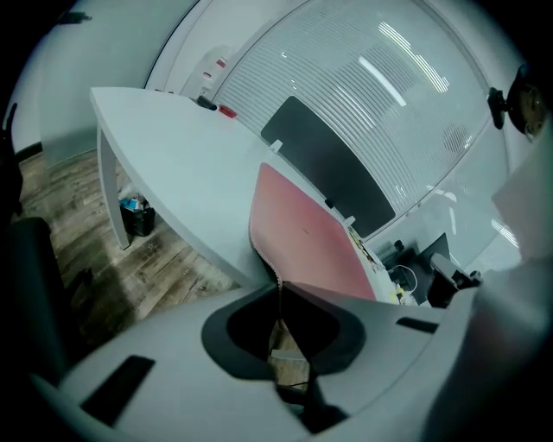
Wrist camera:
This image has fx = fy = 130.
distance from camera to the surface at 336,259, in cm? Roughly 28 centimetres from the viewpoint.
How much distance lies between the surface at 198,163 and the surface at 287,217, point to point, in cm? It comes to 18 centimetres.
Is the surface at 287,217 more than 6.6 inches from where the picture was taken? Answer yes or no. Yes
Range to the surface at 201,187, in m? Its depth is about 0.15 metres.
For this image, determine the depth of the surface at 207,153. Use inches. That's 8 inches.
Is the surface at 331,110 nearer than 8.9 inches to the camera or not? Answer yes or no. No
